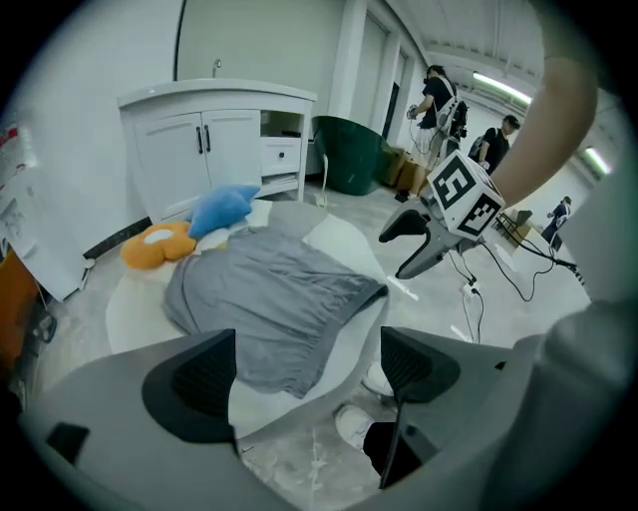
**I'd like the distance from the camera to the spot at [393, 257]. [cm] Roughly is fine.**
About 84 centimetres

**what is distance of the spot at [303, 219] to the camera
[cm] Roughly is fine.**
About 62 centimetres

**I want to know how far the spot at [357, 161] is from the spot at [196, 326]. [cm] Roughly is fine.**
About 154 centimetres

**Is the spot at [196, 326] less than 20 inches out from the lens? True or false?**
True

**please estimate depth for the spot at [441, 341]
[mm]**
About 64 millimetres

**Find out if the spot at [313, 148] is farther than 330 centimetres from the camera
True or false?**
False

